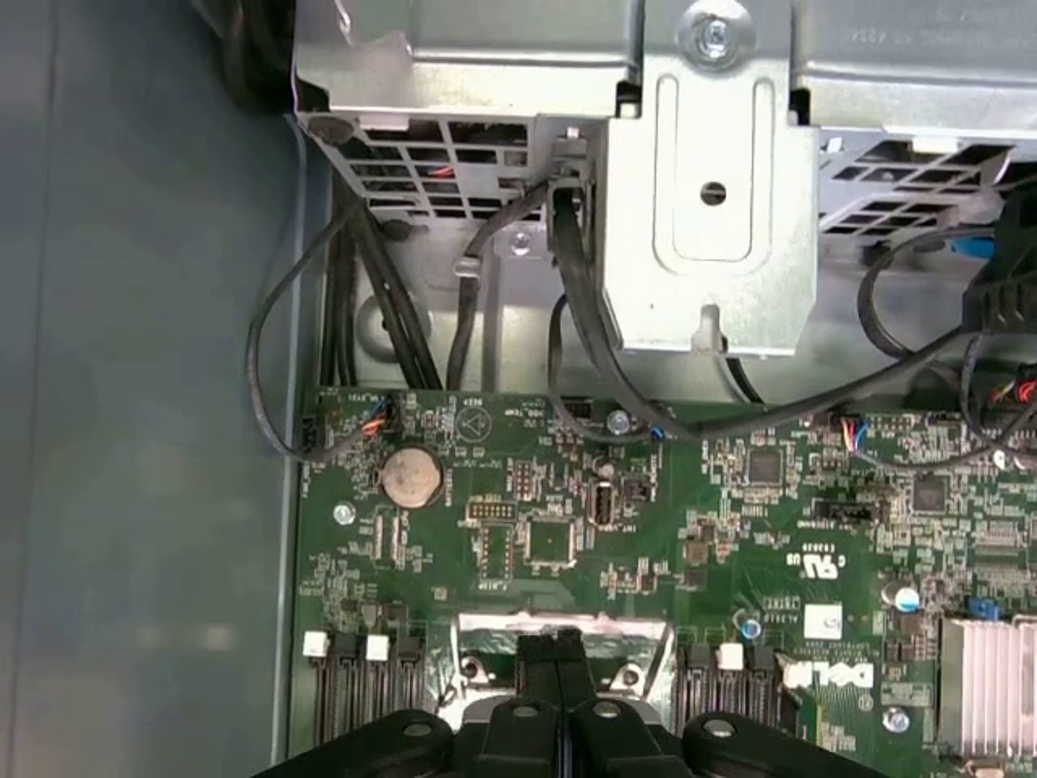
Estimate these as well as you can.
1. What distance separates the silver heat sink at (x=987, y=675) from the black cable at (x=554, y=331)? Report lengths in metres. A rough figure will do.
0.18 meters
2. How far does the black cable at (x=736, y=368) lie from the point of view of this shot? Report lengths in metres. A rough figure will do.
0.23 meters
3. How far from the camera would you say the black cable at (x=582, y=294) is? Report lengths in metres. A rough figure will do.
0.15 meters
